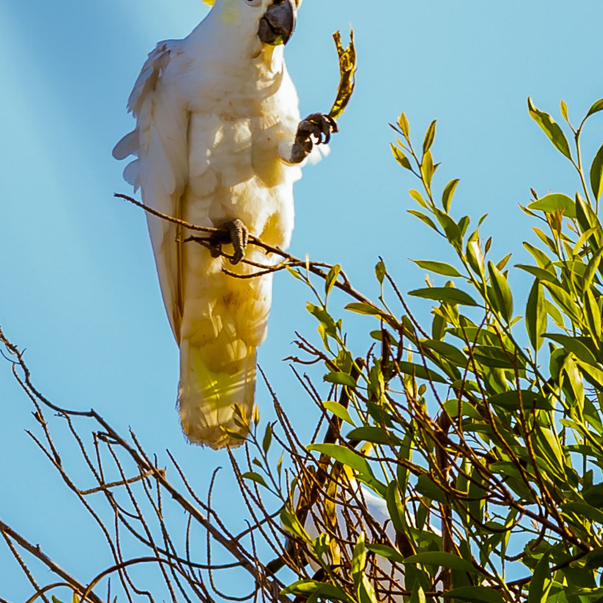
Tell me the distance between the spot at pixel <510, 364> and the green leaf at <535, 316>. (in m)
about 0.05 m
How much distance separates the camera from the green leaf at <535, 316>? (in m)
about 1.37 m
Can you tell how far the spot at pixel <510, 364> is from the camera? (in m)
about 1.37 m
